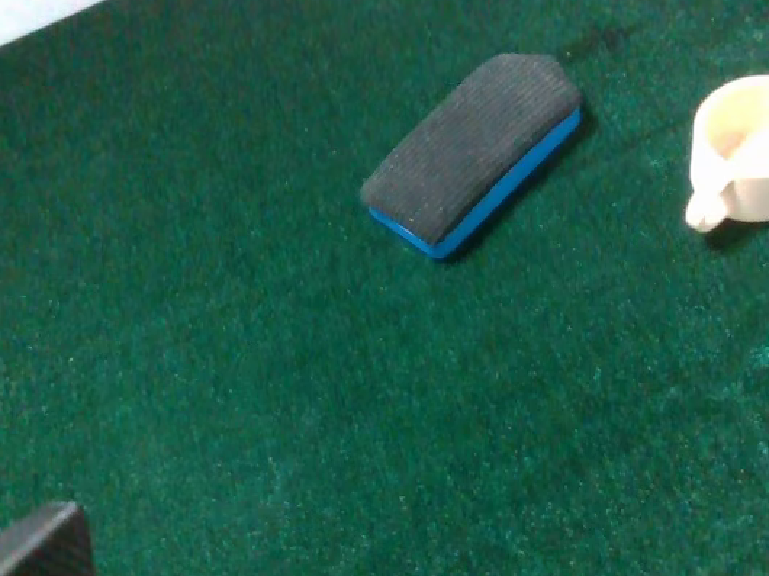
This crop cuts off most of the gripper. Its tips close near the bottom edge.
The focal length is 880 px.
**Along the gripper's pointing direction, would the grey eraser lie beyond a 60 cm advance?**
no

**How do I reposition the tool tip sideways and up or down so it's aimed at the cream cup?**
right 15.3 cm / up 0.3 cm

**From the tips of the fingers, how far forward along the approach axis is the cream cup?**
29.2 cm

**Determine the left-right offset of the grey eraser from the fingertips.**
right 3.0 cm

